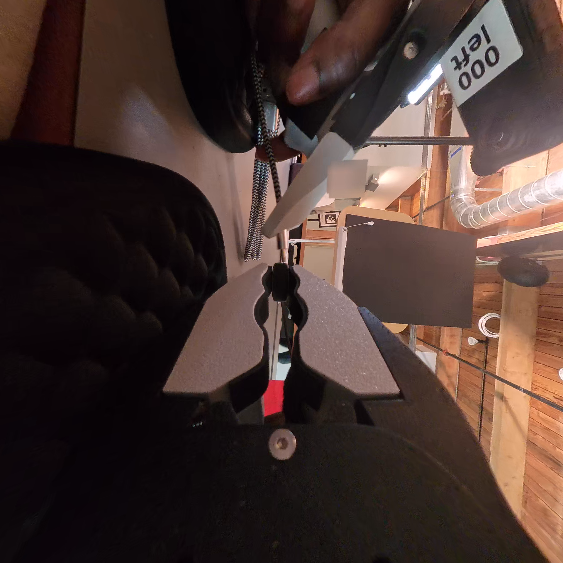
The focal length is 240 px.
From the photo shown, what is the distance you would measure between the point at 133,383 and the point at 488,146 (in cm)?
21.6

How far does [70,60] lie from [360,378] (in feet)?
0.386

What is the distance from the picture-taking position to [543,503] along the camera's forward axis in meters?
2.503

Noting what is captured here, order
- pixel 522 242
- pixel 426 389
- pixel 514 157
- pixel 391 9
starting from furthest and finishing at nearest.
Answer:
pixel 522 242 → pixel 514 157 → pixel 391 9 → pixel 426 389

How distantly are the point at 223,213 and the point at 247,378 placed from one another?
0.475 feet

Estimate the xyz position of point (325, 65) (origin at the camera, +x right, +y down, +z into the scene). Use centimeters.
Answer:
(1.7, -8.7, 9.5)

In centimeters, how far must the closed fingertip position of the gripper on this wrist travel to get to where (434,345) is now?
525.1

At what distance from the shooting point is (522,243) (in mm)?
1883

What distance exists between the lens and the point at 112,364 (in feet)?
0.205

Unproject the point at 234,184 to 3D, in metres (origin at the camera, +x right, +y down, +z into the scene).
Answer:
(-0.040, -0.084, 0.203)

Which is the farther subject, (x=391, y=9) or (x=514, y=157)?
(x=514, y=157)

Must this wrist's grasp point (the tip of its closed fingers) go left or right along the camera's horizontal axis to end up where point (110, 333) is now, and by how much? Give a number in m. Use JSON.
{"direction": "left", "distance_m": 0.044}

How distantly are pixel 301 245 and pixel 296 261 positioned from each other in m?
0.282

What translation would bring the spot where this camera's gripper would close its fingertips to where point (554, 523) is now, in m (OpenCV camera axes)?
(2.763, 2.450, 2.241)

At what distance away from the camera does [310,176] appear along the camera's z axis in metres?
0.106

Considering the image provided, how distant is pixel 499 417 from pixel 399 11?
13.326 feet

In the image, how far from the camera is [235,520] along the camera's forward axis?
0.132ft

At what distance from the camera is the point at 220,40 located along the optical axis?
110mm

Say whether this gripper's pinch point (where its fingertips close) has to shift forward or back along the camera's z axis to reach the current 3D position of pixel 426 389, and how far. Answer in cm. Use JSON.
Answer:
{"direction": "back", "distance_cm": 8.0}

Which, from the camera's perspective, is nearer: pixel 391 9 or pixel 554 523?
pixel 391 9

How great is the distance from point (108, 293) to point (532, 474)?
4.404 m

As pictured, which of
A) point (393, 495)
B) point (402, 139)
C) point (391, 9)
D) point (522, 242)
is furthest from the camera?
point (522, 242)

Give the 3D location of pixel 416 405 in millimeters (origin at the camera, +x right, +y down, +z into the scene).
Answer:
(35, 32, 61)

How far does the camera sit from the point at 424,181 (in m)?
4.652

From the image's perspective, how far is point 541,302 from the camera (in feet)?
8.844

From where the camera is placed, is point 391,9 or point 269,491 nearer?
point 269,491

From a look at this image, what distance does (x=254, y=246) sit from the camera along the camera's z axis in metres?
0.244
